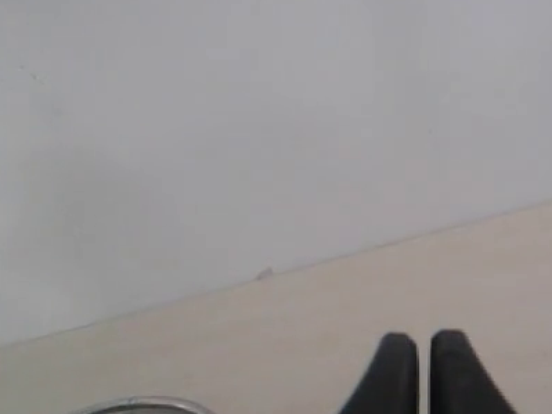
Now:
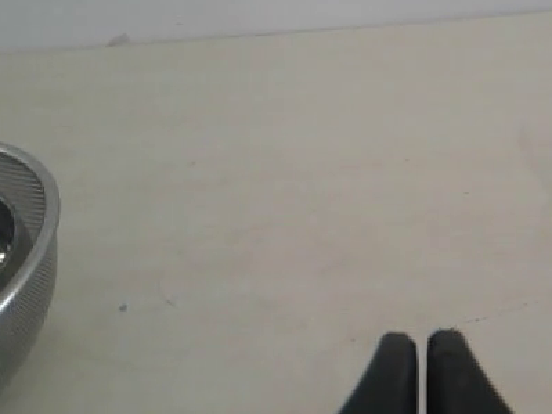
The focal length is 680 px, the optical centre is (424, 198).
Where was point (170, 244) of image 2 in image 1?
out of view
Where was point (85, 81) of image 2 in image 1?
[240, 317]
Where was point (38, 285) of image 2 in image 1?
out of view
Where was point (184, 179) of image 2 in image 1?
[334, 401]
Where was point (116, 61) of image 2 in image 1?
[265, 294]
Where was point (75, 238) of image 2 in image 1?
out of view
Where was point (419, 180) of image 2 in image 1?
out of view
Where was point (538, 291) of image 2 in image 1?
out of view
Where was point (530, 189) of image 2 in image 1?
out of view
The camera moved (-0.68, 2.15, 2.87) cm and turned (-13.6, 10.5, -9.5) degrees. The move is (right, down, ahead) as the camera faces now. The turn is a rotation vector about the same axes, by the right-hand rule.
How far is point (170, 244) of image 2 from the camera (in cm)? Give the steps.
Same point in image 1: out of view, so can't triangulate
Estimated depth ≈ 40.3 cm
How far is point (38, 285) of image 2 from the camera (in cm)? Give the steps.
Same point in image 1: out of view, so can't triangulate
Estimated depth ≈ 28.7 cm
